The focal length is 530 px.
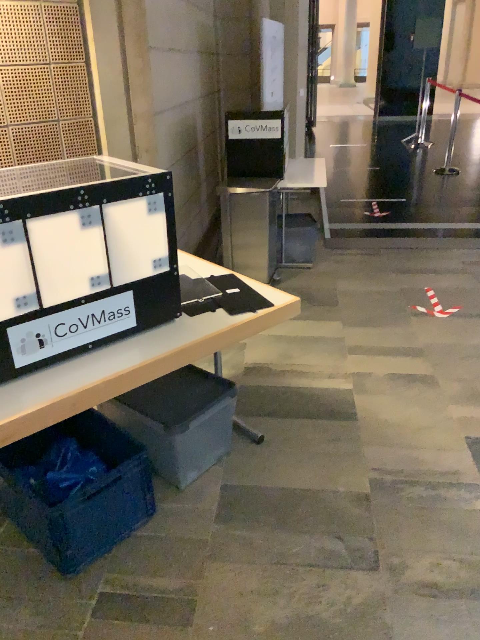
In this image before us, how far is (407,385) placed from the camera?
2.79 metres

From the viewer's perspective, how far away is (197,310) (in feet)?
6.36

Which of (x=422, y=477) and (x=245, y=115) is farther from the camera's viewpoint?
(x=245, y=115)

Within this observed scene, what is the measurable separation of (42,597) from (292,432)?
4.00ft

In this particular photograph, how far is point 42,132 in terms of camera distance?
2.54 m

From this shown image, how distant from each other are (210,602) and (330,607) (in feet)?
1.24

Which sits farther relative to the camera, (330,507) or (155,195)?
(330,507)

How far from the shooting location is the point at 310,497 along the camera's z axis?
2094mm

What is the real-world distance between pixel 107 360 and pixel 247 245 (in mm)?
2388

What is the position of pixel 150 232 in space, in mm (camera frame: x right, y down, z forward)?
(-284, -257, 1701)

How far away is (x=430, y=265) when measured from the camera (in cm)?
442

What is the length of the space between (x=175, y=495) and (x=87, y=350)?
0.77 metres

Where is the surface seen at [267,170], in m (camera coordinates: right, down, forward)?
(0.23, -1.16, 4.33)

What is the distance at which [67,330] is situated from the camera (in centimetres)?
161

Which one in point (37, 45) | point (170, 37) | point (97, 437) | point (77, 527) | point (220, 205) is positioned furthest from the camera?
point (170, 37)

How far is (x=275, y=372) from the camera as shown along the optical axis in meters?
2.95

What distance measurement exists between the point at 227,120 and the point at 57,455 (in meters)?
2.94

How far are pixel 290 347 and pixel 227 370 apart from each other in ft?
1.44

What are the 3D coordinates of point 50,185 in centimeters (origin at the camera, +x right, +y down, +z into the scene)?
(-54, -37, 153)

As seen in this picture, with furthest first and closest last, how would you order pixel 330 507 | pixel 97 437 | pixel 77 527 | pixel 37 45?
pixel 37 45 > pixel 97 437 > pixel 330 507 > pixel 77 527

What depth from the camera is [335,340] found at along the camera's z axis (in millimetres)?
3254

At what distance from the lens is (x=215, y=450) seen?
229 centimetres
